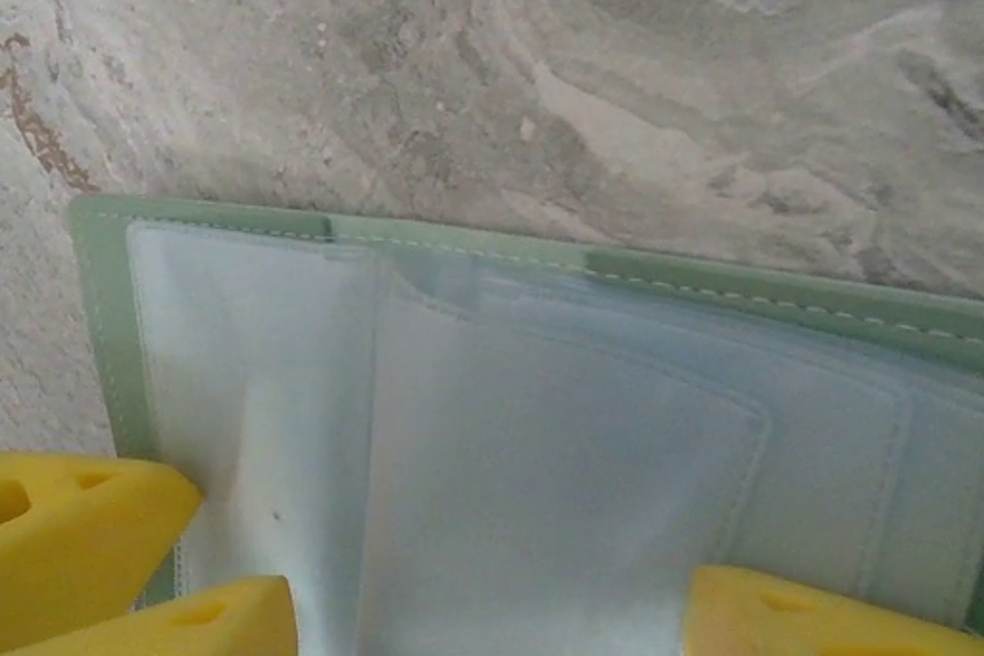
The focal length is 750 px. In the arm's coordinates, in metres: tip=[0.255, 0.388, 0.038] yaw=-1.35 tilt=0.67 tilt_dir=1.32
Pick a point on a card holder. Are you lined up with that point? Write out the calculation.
Card holder: at (635, 437)
Spot straight below the gripper: (562, 552)
Error right in the picture ≈ 0.011 m
Error up in the picture ≈ 0.020 m
Picture right, in the arm's axes = (cos(yaw), sin(yaw)) = (cos(-1.35), sin(-1.35)) = (0.219, -0.976)
Picture up, in the arm's axes = (-sin(yaw), cos(yaw)) = (0.976, 0.219)
Move = error right · picture right + error up · picture up = 0.011 · (0.219, -0.976) + 0.020 · (0.976, 0.219) = (0.022, -0.006) m
Goal = tip + move = (0.255, 0.388) + (0.022, -0.006) = (0.277, 0.382) m
Distance to move = √(0.022² + (-0.006)²) = 0.023 m
Lined up (within 0.02 m)? 0.023 ≥ 0.02, so no
